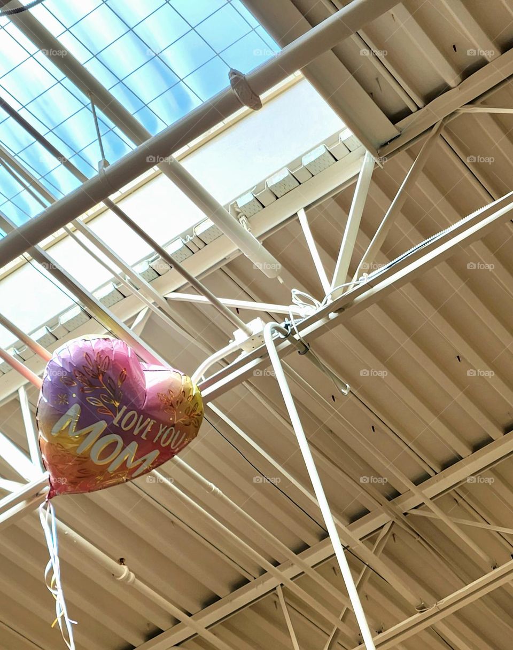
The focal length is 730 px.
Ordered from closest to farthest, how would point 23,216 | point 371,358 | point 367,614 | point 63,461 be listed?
point 63,461 < point 23,216 < point 371,358 < point 367,614

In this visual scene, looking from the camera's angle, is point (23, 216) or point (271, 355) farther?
point (23, 216)

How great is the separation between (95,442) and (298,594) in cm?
445

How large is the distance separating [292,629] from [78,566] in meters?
2.12

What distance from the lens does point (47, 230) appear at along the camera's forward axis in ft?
13.6

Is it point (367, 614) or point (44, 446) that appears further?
point (367, 614)

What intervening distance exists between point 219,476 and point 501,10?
4.47 m

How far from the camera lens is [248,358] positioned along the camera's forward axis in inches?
191

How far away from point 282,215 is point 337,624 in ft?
14.0

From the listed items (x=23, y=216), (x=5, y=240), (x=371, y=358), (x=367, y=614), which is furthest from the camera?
(x=367, y=614)

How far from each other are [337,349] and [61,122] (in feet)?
9.64

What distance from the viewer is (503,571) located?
23.8 ft

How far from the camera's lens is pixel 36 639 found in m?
7.23

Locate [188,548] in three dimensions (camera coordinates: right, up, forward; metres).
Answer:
(-0.66, -2.19, 7.18)

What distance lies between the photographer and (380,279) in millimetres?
4652

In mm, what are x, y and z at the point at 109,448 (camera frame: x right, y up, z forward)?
(-687, -578, 3436)

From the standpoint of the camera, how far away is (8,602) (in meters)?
6.96

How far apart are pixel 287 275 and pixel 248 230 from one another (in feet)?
2.10

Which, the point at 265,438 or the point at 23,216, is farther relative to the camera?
the point at 265,438

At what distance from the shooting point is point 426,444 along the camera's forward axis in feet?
22.9

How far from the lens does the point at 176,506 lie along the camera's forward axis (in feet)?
22.2

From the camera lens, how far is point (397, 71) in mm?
4938

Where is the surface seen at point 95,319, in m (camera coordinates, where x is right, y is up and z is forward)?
(-1.20, 0.04, 5.49)
